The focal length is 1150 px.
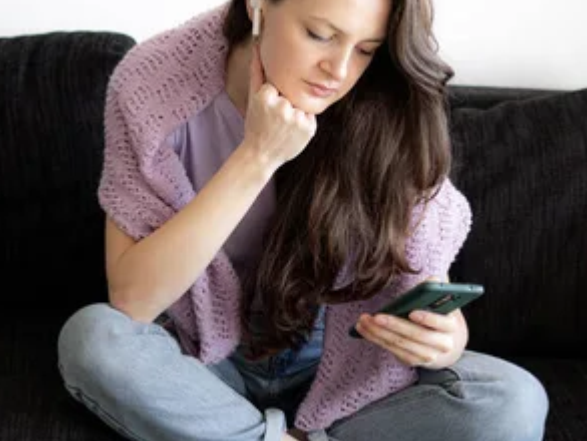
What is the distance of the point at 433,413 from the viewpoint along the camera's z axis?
147 cm

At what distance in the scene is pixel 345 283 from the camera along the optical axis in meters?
1.52

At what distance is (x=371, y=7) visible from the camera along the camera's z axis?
128cm

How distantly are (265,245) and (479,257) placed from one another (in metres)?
0.39

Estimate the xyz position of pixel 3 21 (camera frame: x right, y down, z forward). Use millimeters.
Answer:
(-518, -356, 2024)

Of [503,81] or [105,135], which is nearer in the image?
[105,135]

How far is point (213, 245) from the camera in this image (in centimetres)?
139

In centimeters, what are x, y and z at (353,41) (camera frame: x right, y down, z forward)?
(7, -20, 128)

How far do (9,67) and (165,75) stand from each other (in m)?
0.43

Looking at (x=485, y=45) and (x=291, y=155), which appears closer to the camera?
(x=291, y=155)

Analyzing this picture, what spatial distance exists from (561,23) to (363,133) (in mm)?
842

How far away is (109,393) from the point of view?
1.38 m

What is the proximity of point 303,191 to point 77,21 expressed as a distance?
77 cm

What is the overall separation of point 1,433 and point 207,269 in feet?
1.10

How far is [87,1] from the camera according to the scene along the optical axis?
2.02 metres

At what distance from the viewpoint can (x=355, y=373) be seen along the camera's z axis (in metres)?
1.52

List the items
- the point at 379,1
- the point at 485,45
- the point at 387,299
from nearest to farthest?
the point at 379,1 < the point at 387,299 < the point at 485,45

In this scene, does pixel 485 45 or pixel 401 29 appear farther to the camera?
pixel 485 45

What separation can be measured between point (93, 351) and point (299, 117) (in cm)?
38

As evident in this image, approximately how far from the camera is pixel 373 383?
1.51 metres

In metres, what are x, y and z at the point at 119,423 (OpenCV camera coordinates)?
(-0.21, 0.25, 1.41)

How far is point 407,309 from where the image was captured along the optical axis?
1.38m

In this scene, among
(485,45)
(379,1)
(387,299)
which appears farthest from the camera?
(485,45)
